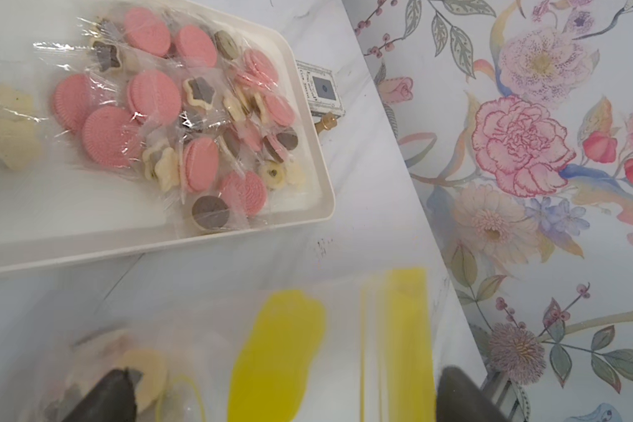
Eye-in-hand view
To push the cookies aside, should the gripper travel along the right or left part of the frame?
left
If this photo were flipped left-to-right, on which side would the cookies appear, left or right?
right
